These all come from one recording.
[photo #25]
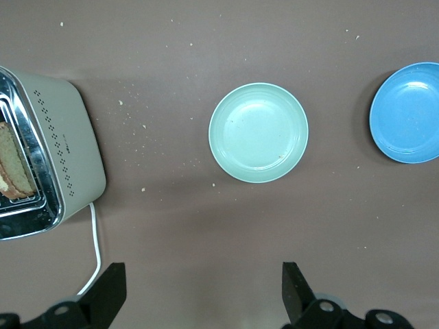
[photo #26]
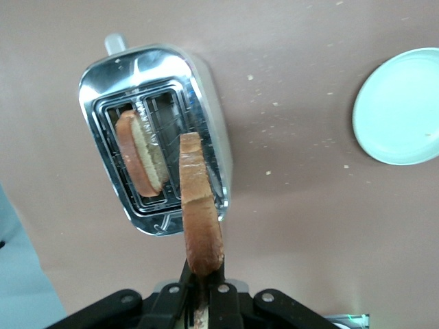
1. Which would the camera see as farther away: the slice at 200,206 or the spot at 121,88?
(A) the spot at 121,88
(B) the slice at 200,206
(A) the spot at 121,88
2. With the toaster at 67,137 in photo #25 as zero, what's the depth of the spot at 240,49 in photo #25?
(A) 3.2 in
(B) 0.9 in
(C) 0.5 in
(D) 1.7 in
(A) 3.2 in
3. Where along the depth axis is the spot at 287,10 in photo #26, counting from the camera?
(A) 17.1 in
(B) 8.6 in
(A) 17.1 in
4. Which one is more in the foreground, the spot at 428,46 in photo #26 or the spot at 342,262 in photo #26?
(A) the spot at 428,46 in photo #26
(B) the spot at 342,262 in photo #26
(A) the spot at 428,46 in photo #26
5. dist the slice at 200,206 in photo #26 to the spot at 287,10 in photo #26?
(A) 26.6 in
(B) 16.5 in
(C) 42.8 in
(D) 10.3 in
(B) 16.5 in
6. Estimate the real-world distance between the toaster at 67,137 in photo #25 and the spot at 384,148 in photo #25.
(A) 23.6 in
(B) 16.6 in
(A) 23.6 in
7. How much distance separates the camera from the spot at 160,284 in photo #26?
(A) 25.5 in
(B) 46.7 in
(A) 25.5 in
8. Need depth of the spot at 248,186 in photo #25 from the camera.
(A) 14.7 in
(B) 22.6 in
(B) 22.6 in
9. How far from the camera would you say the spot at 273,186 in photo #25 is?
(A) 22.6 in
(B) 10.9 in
(A) 22.6 in
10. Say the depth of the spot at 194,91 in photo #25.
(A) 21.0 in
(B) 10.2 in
(A) 21.0 in
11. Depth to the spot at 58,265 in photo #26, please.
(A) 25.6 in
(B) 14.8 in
(A) 25.6 in
